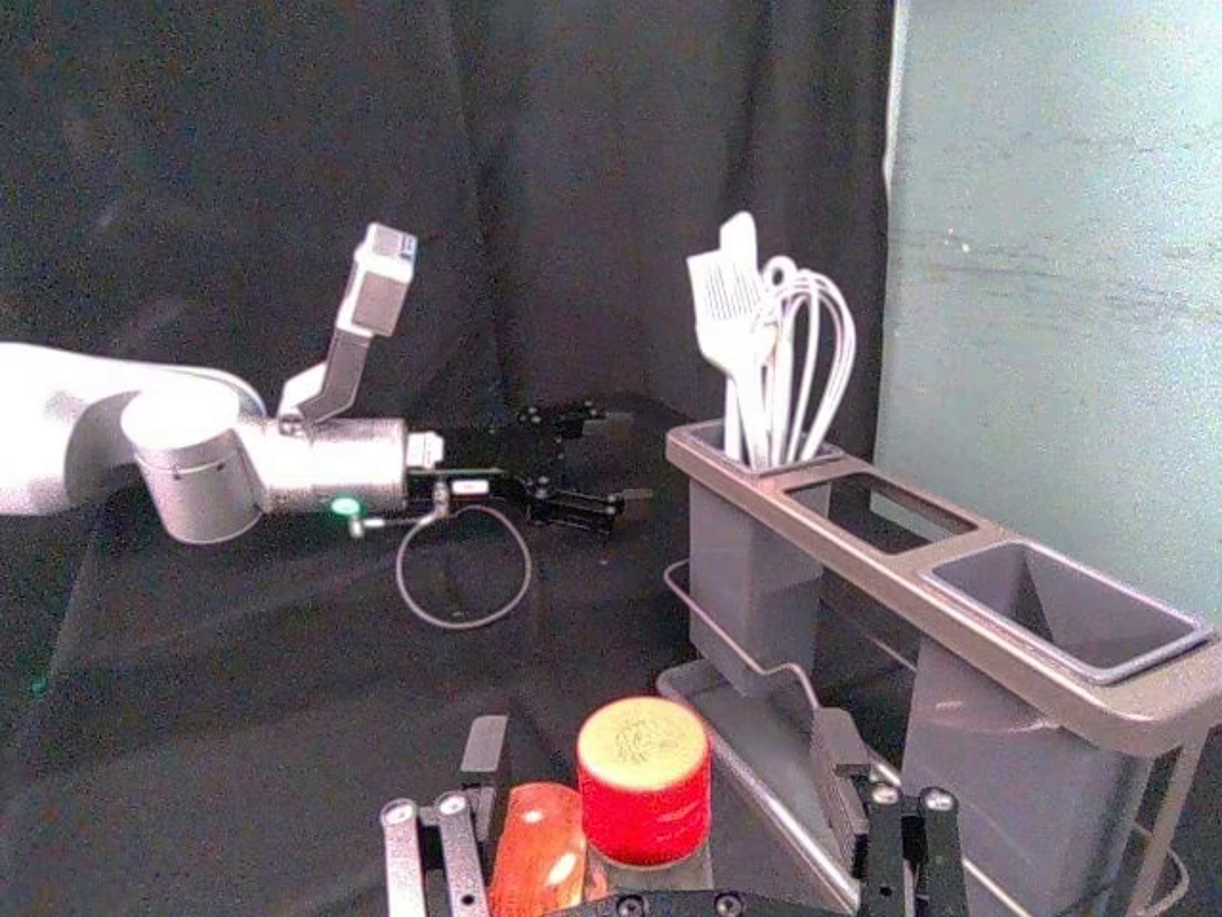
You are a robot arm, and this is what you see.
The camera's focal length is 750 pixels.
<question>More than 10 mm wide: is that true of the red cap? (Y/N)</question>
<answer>Y.</answer>
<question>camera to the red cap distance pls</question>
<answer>Approximately 162 mm.</answer>
